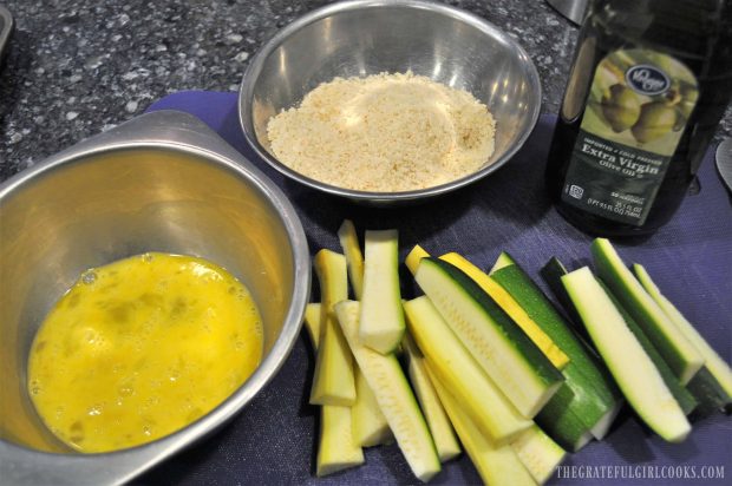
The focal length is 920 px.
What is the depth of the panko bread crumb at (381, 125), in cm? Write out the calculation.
Edge pixels: (266, 139), (495, 128)
True size ≈ 14.4 cm
Size in the image = √((495 - 266)² + (139 - 128)²) = 229 px
Distance = focal length · true size / size in the image = 920 · 14.4 / 229 = 57.9 cm
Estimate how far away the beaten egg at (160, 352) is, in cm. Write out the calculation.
Edge pixels: (29, 352), (263, 352)
True size ≈ 12.1 cm
Size in the image = 263 - 29 = 234 px
Distance = focal length · true size / size in the image = 920 · 12.1 / 234 = 47.6 cm
